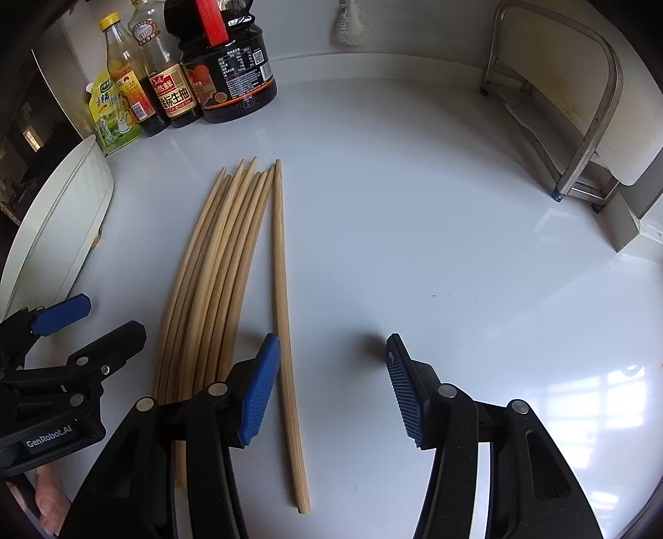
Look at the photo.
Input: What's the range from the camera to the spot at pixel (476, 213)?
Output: 15 cm
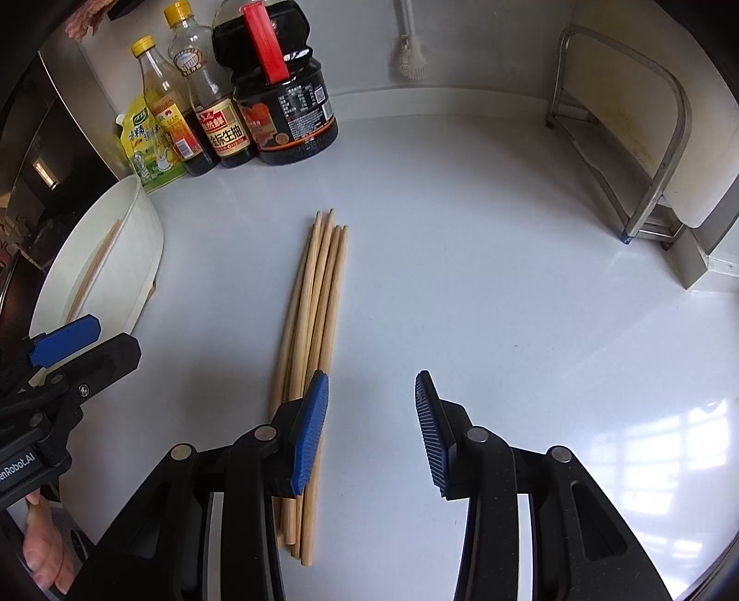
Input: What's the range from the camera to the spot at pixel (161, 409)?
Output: 18 cm
